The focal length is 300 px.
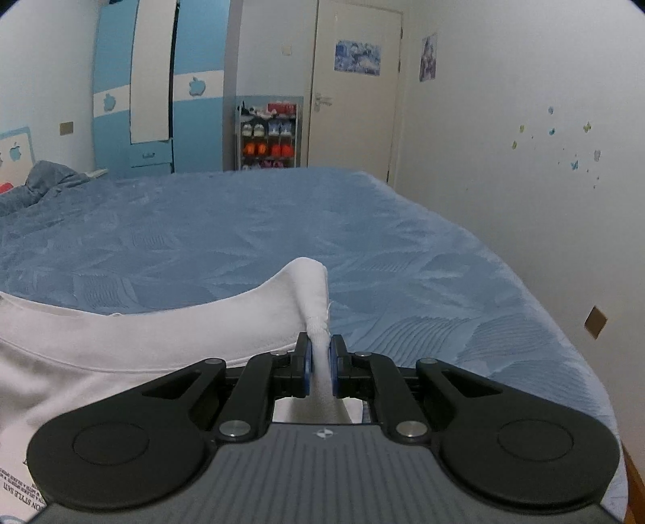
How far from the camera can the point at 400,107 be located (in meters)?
2.249

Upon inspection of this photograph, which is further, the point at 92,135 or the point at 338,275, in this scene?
the point at 92,135

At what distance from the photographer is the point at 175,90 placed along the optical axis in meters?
1.635

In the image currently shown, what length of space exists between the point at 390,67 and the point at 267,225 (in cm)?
227.9

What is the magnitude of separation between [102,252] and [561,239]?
1.480 meters

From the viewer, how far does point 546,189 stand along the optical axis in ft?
3.213

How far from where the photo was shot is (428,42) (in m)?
1.658

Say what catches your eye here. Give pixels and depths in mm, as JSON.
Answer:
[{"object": "blue-and-white wardrobe", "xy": [161, 101], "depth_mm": 1648}, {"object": "shoe rack", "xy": [268, 137], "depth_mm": 2212}, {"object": "closed cream door", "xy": [355, 89], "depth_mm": 2182}]

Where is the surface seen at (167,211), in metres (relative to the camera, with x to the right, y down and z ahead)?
(-0.440, -0.176, 0.765)

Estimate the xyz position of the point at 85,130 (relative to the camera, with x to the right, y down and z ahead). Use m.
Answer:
(-1.774, -1.072, 1.538)

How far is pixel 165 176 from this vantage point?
1.171 m

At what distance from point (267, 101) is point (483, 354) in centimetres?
243.2

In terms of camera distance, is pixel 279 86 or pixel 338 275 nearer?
pixel 338 275

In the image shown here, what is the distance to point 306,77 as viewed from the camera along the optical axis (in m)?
2.097

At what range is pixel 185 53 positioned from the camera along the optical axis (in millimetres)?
1516

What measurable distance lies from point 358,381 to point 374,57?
8.925ft

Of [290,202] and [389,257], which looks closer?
[389,257]

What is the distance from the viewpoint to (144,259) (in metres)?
0.521
